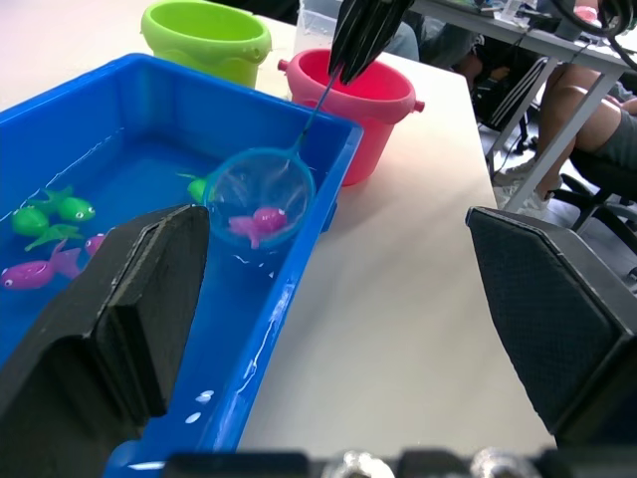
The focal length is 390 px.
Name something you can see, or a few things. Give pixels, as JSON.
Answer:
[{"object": "clear cup", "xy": [316, 22]}]

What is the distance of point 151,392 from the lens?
67 mm

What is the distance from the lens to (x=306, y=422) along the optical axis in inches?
8.23

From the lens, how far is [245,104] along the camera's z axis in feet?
0.98

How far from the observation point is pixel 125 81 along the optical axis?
0.29 meters

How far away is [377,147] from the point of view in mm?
342

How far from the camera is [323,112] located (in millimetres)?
300

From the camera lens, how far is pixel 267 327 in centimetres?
16.2

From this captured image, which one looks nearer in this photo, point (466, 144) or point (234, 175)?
point (234, 175)

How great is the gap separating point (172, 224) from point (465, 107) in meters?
0.61

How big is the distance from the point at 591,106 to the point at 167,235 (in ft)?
4.62

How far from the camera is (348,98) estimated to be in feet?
0.96

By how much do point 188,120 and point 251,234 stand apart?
133 millimetres

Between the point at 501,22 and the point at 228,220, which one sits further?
the point at 501,22

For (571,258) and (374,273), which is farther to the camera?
(374,273)

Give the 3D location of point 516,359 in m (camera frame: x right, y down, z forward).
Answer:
(0.041, 0.026, 0.081)

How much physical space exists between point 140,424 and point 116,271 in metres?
0.03

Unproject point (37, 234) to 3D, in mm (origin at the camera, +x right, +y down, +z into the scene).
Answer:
(-168, -1, 230)
